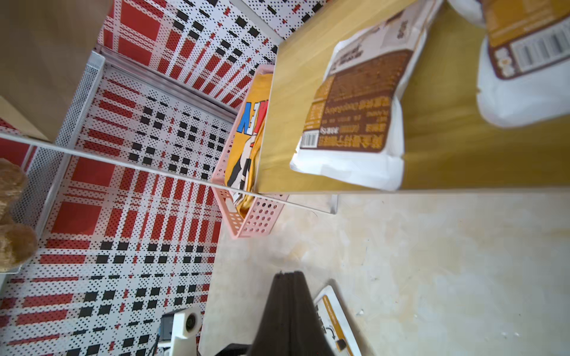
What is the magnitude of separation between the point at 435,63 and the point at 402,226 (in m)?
0.196

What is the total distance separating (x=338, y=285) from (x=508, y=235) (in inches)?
8.02

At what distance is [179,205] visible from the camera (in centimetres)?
64.8

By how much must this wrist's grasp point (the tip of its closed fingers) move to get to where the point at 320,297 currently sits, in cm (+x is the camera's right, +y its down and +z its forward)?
(5.0, 12.4, 21.1)

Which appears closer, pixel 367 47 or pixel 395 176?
pixel 395 176

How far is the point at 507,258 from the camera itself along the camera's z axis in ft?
0.616

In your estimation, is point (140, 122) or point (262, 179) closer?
point (262, 179)

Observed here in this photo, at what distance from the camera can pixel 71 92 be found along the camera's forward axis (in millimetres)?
126

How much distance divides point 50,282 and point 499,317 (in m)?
0.780

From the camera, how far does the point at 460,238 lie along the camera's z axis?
21.6 centimetres

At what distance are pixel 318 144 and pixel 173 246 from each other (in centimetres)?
65.0

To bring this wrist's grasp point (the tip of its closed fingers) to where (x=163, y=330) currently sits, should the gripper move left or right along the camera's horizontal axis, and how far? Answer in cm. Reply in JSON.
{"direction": "left", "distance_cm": 17.8}

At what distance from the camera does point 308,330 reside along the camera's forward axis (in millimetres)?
61

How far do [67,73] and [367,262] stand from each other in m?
0.341

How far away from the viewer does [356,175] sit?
0.120m

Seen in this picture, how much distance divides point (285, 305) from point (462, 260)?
0.236m

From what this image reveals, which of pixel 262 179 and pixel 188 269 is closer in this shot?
pixel 262 179

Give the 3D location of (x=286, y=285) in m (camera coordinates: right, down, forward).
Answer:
(0.000, 0.043, 0.083)

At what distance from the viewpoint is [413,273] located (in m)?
0.239

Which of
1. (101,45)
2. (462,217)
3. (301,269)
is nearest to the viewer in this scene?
(462,217)

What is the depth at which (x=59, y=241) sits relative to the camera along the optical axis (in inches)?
18.28

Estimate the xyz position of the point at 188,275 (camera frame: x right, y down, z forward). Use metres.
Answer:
(-0.315, 0.300, 0.640)

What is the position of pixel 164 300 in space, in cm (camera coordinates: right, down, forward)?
(-36.2, 34.7, 58.8)

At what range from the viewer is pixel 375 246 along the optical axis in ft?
0.914

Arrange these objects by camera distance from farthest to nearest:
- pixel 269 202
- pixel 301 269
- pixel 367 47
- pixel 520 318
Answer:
pixel 269 202, pixel 301 269, pixel 520 318, pixel 367 47

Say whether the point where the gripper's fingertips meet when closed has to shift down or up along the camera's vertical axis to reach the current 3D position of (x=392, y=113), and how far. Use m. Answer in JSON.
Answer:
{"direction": "up", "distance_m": 0.082}

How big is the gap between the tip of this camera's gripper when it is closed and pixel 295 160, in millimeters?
94
